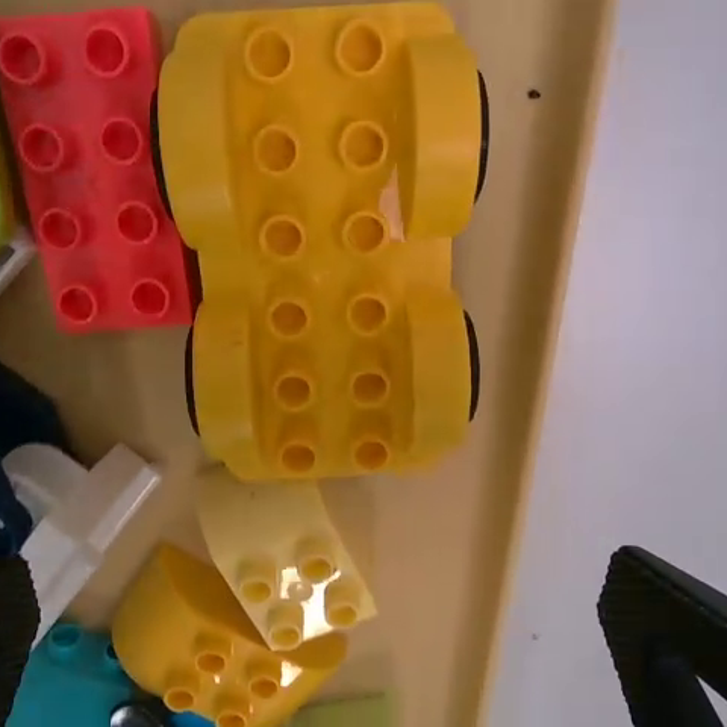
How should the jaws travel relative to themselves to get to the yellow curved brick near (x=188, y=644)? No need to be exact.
left 35 mm, then down 62 mm, then forward 39 mm
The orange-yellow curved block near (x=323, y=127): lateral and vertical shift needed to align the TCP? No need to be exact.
right 1 mm, then up 65 mm
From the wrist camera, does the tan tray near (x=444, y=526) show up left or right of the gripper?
right
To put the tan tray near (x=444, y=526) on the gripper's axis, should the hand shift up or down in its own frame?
down
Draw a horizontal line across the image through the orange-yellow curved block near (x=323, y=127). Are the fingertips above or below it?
below
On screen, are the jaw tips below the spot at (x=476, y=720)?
no
